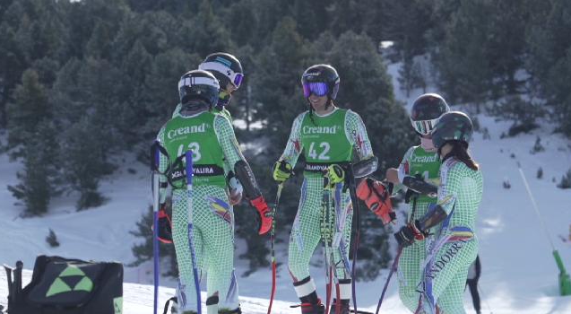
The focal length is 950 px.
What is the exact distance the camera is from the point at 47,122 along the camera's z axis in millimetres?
42879

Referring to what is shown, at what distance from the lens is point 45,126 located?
41.9 m

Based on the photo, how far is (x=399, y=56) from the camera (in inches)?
2139

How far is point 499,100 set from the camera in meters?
43.8

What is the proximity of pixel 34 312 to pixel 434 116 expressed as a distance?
4178 mm

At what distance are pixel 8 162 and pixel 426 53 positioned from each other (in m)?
23.1

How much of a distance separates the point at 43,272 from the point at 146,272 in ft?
89.3

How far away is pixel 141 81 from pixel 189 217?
36036mm

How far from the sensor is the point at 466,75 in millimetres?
43076

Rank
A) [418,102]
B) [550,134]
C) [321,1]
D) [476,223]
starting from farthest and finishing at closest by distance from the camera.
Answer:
[321,1] > [550,134] > [476,223] > [418,102]

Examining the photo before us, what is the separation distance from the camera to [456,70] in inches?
1715

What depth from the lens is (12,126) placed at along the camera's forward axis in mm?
47016

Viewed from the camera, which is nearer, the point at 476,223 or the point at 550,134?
the point at 476,223

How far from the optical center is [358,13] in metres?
55.4

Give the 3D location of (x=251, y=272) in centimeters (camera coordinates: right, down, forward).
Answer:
(-114, 386, 3213)

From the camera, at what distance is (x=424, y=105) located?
873 centimetres

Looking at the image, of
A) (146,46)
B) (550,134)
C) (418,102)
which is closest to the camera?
(418,102)

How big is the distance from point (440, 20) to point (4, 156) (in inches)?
960

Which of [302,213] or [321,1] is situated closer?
[302,213]

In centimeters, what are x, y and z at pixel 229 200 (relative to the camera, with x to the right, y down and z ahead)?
(-51, 40, 873)

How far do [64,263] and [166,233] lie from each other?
8.29 feet

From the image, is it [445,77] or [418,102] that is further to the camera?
[445,77]

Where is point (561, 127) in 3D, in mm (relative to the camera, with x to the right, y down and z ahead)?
(11448, -1206, 39145)
